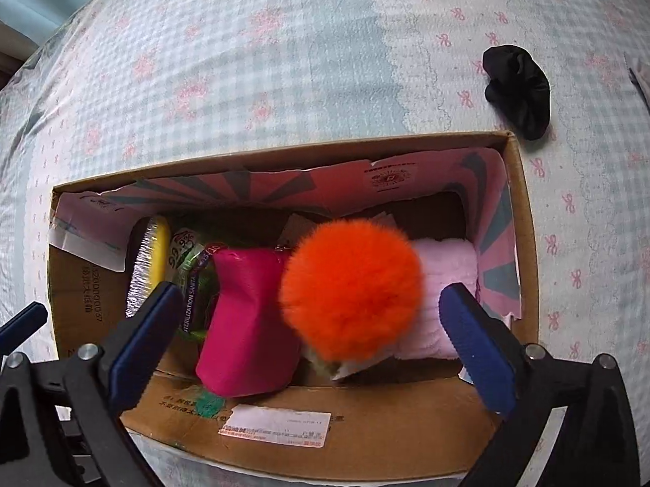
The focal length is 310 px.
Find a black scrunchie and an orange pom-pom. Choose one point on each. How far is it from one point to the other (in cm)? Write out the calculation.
Black scrunchie: pixel (519, 89), depth ≈ 17.6 cm
Orange pom-pom: pixel (351, 284), depth ≈ 14.0 cm
Difference in the image plane ≈ 18.3 cm
Depth difference = 17.6 − 14.0 = 3.6 cm
Distance = √(difference in the image plane² + depth difference²) = √(18.3² + 3.6²) = 18.7 cm
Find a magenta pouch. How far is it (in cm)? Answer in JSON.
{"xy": [251, 351], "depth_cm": 16.6}
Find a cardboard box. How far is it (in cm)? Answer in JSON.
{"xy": [425, 423], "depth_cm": 13.4}
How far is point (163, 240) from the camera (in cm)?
20.4
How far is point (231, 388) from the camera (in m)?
0.161
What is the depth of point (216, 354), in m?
0.173
